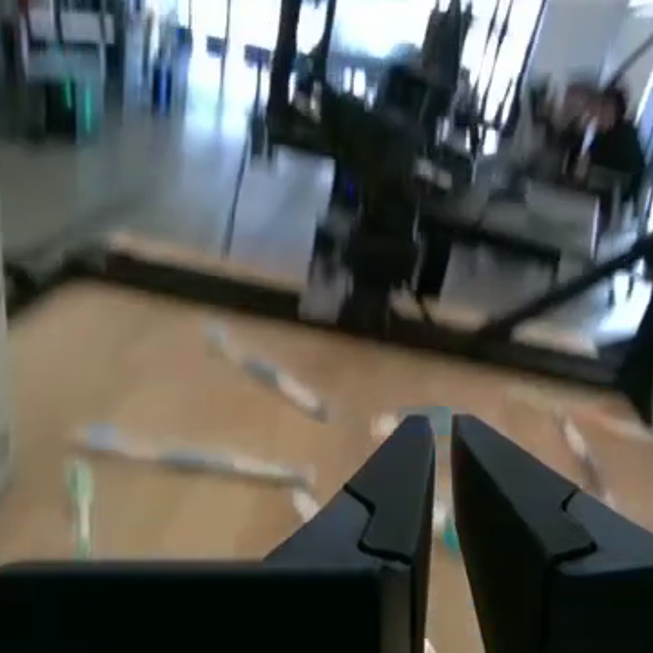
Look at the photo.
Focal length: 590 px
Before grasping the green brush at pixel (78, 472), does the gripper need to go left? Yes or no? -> yes
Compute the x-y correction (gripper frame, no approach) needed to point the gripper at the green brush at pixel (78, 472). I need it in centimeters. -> Go 23.9 centimeters left and 19.2 centimeters down.
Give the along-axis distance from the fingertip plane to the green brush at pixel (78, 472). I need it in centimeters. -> Roughly 27.8 centimeters ahead of the tips.
